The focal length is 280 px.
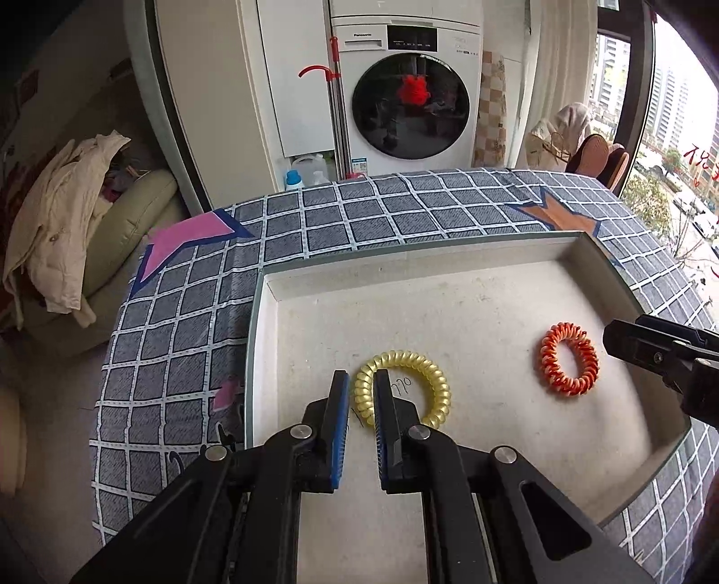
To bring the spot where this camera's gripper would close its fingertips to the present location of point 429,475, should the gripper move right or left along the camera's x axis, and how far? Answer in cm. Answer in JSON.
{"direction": "right", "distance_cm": 1.7}

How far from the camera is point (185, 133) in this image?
62.1 centimetres

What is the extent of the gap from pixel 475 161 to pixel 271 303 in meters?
1.361

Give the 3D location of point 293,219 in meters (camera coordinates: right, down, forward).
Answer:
(-0.074, -0.094, 0.279)

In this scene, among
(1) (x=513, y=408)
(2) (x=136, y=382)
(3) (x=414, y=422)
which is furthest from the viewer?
(2) (x=136, y=382)

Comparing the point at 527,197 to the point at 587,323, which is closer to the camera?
the point at 587,323

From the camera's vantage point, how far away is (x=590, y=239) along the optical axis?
0.620 ft

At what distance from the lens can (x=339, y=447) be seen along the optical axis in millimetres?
73

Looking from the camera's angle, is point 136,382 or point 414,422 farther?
point 136,382

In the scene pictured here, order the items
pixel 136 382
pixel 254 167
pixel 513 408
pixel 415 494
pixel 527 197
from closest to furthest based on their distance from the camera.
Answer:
1. pixel 415 494
2. pixel 513 408
3. pixel 136 382
4. pixel 527 197
5. pixel 254 167

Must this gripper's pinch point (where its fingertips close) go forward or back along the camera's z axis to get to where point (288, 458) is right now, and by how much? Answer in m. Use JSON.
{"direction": "back", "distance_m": 0.067}

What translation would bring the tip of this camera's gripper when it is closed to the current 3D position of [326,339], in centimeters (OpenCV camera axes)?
(-2.4, -1.3, 5.4)

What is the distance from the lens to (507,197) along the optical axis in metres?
0.292

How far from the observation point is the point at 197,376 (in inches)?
6.86

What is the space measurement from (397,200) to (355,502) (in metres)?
0.281

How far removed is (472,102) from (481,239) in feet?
3.745

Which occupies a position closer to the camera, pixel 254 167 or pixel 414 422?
pixel 414 422

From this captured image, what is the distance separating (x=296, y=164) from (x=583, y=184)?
1.102 metres

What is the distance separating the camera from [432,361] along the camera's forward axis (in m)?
0.168

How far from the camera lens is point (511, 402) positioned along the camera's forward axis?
0.478 ft

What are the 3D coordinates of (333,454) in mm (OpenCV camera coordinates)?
(-8, 41, 70)

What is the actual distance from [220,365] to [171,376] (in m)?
0.049

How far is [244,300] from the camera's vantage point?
0.214 m

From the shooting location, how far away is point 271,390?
0.158m

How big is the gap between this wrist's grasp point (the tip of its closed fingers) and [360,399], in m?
0.027

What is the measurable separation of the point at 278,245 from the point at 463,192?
22.2cm

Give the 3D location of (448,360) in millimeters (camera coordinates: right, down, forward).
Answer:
(54, 34, 168)
